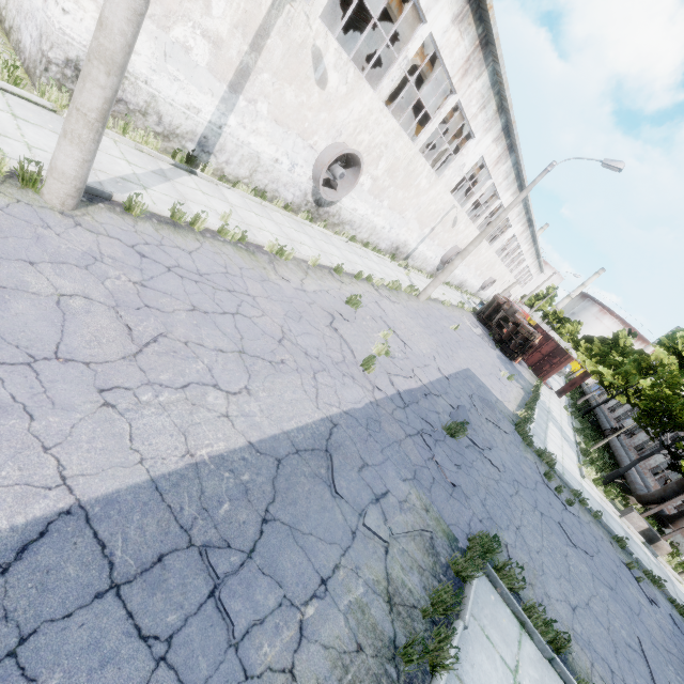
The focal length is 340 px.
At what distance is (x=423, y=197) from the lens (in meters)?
20.1

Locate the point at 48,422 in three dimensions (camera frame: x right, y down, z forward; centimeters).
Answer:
(-276, 76, 322)

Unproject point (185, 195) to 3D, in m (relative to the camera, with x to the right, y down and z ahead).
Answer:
(-4.01, -3.76, 8.75)

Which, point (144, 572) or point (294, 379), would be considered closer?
point (144, 572)

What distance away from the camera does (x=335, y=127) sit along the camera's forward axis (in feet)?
42.0

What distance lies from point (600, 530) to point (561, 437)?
7.55 m

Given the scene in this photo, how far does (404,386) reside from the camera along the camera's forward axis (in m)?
9.32

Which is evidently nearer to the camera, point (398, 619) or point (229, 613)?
point (229, 613)

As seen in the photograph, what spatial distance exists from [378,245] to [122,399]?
19.2m

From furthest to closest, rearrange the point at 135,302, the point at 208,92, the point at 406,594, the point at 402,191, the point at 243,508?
the point at 402,191
the point at 208,92
the point at 135,302
the point at 406,594
the point at 243,508

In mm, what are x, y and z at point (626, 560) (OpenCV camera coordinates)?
(9291, 7130, 11156)

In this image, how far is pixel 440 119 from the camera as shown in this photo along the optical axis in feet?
52.1

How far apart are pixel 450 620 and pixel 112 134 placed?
39.1 feet

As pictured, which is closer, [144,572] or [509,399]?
[144,572]

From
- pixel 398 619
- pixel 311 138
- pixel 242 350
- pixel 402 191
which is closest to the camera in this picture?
pixel 398 619

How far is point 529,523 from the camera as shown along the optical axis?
8414mm

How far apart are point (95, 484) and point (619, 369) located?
32.1 m

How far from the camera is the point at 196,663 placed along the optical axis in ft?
8.89

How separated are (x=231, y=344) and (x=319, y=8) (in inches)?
399

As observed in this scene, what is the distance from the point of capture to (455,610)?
4504mm

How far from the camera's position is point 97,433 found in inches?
135

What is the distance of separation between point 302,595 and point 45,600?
224 centimetres

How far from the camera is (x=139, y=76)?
836cm
